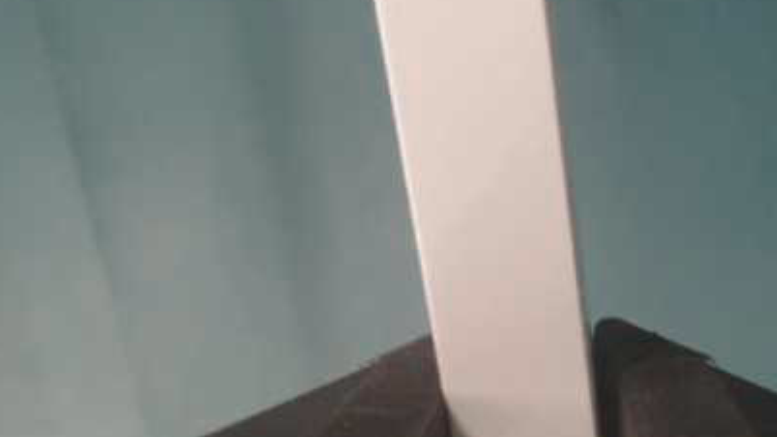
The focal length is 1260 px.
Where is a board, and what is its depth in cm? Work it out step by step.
Pixel: (488, 229)
Opposite edges: (418, 248), (571, 226)
Span in the image = sqrt((571 - 418)**2 + (248 - 226)**2) = 155 px
True span ~ 1.4 cm
Depth = focal length * true span / span in the image = 1260 * 1.4 / 155 = 11.4 cm
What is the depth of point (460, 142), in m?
0.113
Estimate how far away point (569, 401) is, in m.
0.121
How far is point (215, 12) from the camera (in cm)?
46.1
